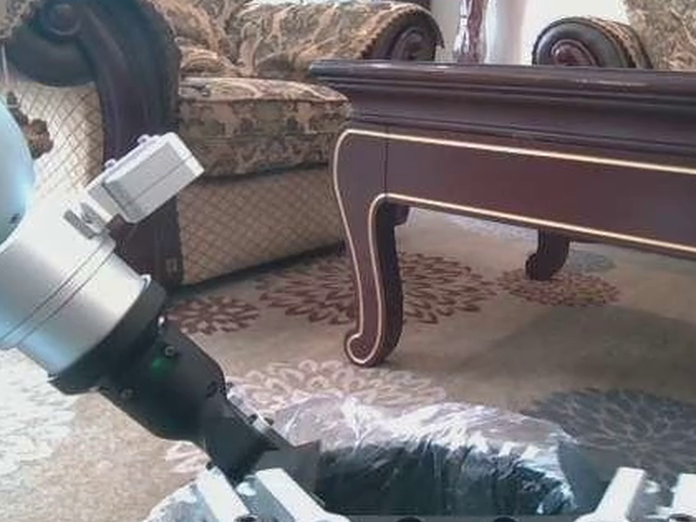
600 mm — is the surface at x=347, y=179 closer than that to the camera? no
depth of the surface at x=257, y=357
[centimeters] Its depth is about 118.9 cm.
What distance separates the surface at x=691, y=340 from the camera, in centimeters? Maybe 126.6 cm.
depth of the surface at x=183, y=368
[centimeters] About 33.0 cm from the camera.
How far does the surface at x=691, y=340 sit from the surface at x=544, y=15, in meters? 2.061 m or so.
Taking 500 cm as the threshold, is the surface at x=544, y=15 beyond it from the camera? no
